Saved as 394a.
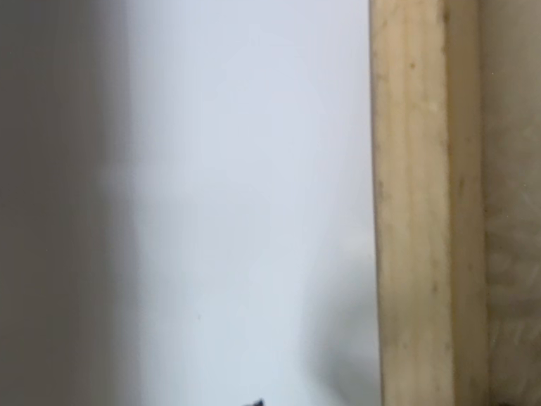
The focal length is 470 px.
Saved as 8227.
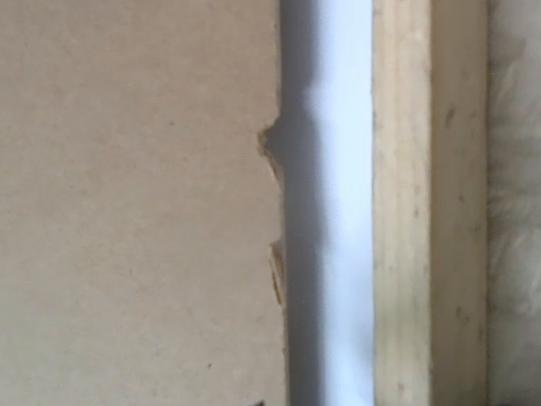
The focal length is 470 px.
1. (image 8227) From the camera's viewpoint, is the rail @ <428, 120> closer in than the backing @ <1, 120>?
yes
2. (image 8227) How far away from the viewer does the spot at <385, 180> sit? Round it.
about 8 centimeters
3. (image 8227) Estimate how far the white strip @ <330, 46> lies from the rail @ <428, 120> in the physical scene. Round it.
about 4 centimeters
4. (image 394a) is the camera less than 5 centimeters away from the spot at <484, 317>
no
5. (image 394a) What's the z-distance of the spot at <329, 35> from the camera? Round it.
about 11 centimeters
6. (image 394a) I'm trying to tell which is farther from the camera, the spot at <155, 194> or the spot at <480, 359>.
the spot at <155, 194>
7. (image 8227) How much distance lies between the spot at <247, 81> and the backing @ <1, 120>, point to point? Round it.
about 9 centimeters
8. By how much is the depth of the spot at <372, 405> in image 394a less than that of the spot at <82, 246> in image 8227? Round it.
5 centimeters
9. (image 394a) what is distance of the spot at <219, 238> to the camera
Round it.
about 14 centimeters
